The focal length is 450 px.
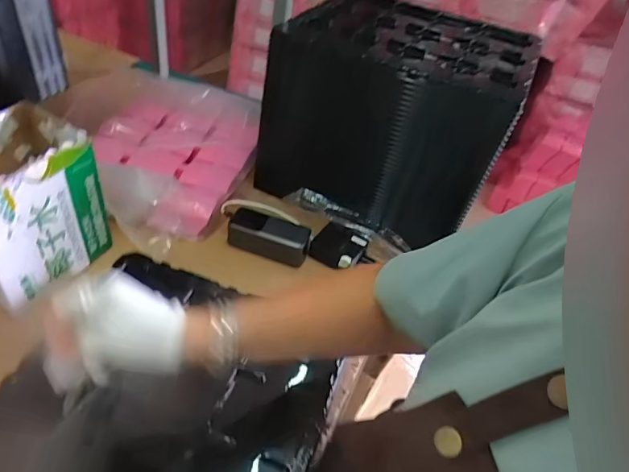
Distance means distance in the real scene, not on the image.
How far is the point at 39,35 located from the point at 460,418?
106.7 cm

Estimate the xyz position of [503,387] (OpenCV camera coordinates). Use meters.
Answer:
(0.106, 0.085, 0.267)

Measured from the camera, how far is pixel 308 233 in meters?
0.733

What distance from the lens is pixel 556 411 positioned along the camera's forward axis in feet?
0.799

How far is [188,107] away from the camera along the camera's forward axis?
0.941m

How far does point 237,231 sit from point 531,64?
51.5 cm

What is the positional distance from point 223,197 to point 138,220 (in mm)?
148

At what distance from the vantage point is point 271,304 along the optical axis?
0.425m

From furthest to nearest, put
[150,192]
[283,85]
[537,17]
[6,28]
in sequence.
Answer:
[537,17], [6,28], [283,85], [150,192]

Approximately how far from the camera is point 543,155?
7.121ft

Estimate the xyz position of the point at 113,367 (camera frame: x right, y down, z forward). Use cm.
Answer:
(-17.0, 11.1, 37.0)

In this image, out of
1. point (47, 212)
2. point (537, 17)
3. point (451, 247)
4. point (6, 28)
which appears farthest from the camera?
point (537, 17)

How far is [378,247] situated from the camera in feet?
2.529

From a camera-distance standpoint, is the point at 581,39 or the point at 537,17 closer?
the point at 537,17

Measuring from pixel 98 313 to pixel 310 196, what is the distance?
0.500m

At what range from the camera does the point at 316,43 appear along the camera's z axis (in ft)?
2.256

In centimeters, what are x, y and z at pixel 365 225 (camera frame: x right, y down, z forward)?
(8.5, -1.7, 78.8)

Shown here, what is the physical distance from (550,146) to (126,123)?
1.951 m

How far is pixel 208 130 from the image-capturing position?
901 mm

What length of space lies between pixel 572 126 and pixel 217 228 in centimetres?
203.7

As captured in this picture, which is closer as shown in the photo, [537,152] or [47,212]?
[47,212]

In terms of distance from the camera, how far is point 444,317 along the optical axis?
37.1 cm

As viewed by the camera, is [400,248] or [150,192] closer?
[150,192]
